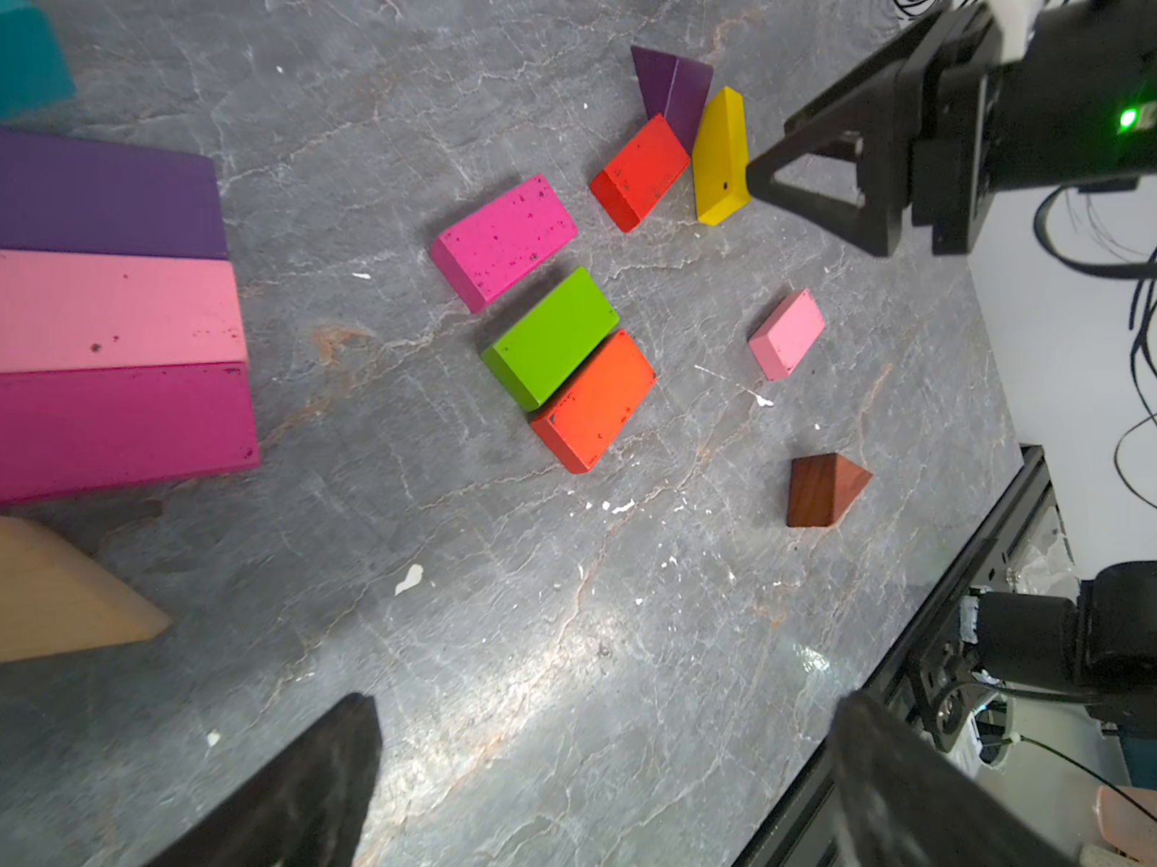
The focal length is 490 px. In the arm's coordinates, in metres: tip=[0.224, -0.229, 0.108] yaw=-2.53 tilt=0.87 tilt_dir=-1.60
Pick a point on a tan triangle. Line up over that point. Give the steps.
Tan triangle: pixel (45, 606)
Spot straight below the gripper: (443, 633)
Error right in the picture ≈ -0.095 m
Error up in the picture ≈ 0.019 m
Picture right, in the arm's axes = (cos(yaw), sin(yaw)) = (cos(-2.53), sin(-2.53)) = (-0.819, -0.574)
Picture up, in the arm's axes = (-sin(yaw), cos(yaw)) = (0.574, -0.819)
Move = error right × picture right + error up × picture up = -0.095 × (-0.819, -0.574) + 0.019 × (0.574, -0.819) = (0.089, 0.039) m
Target = tip + move = (0.224, -0.229) + (0.089, 0.039) = (0.313, -0.190) m
Length of the move = √(0.089² + 0.039²) = 0.097 m
Already lined up (within 0.02 m)? 0.097 ≥ 0.02, so no
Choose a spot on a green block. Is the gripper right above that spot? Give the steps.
Green block: pixel (541, 350)
Spot straight below the gripper: (443, 633)
Error right in the picture ≈ 0.029 m
Error up in the picture ≈ 0.103 m
Picture right, in the arm's axes = (cos(yaw), sin(yaw)) = (cos(-2.53), sin(-2.53)) = (-0.819, -0.574)
Picture up, in the arm's axes = (-sin(yaw), cos(yaw)) = (0.574, -0.819)
Move = error right × picture right + error up × picture up = 0.029 × (-0.819, -0.574) + 0.103 × (0.574, -0.819) = (0.035, -0.101) m
Target = tip + move = (0.224, -0.229) + (0.035, -0.101) = (0.259, -0.330) m
Length of the move = √(0.035² + (-0.101)²) = 0.107 m
Lined up (within 0.02 m)? 0.107 ≥ 0.02, so no
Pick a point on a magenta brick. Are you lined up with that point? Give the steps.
Magenta brick: pixel (507, 239)
Spot straight below the gripper: (443, 633)
Error right in the picture ≈ 0.012 m
Error up in the picture ≈ 0.143 m
Picture right, in the arm's axes = (cos(yaw), sin(yaw)) = (cos(-2.53), sin(-2.53)) = (-0.819, -0.574)
Picture up, in the arm's axes = (-sin(yaw), cos(yaw)) = (0.574, -0.819)
Move = error right × picture right + error up × picture up = 0.012 × (-0.819, -0.574) + 0.143 × (0.574, -0.819) = (0.072, -0.124) m
Target = tip + move = (0.224, -0.229) + (0.072, -0.124) = (0.296, -0.353) m
Length of the move = √(0.072² + (-0.124)²) = 0.143 m
Lined up (within 0.02 m)? 0.143 ≥ 0.02, so no
